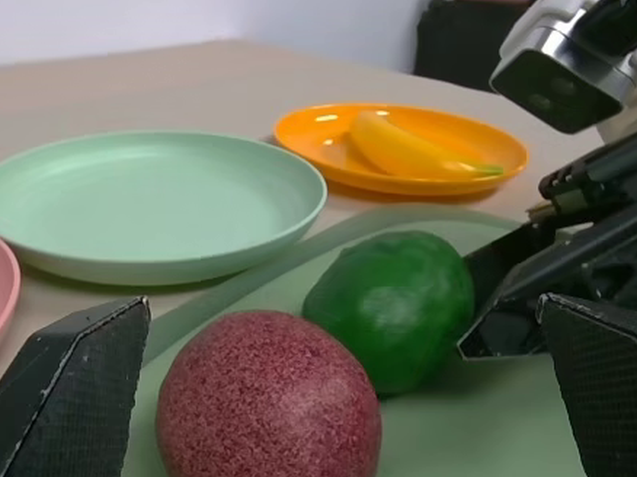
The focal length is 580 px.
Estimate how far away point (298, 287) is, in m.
0.27
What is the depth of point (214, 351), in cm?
14.5
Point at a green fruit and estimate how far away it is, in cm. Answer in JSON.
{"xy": [396, 298], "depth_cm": 20.2}
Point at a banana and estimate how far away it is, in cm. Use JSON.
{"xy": [396, 150], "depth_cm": 40.9}
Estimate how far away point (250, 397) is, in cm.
13.6
